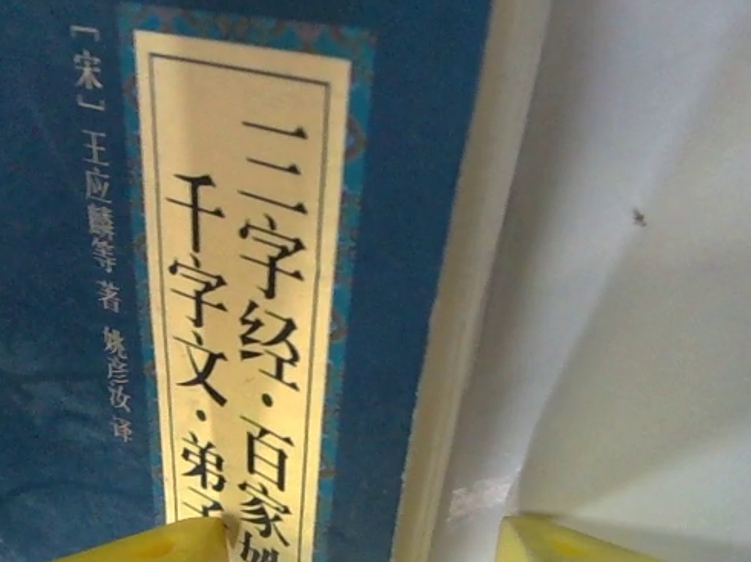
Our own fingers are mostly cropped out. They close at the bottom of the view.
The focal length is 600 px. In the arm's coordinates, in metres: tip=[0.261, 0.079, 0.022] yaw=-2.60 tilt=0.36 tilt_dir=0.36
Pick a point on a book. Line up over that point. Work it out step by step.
Book: pixel (184, 218)
Spot straight below the gripper: (362, 549)
Offset right in the image ≈ -0.024 m
Offset up in the image ≈ 0.051 m
Image right, in the arm's axes = (cos(yaw), sin(yaw)) = (cos(-2.60), sin(-2.60)) = (-0.857, -0.516)
Image up, in the arm's axes = (-sin(yaw), cos(yaw)) = (0.516, -0.857)
Move = offset right × image right + offset up × image up = -0.024 × (-0.857, -0.516) + 0.051 × (0.516, -0.857) = (0.047, -0.031) m
New position = tip + move = (0.261, 0.079) + (0.047, -0.031) = (0.308, 0.048) m
Length of the move = √(0.047² + (-0.031)²) = 0.056 m
Already lined up (within 0.02 m)? 0.056 ≥ 0.02, so no
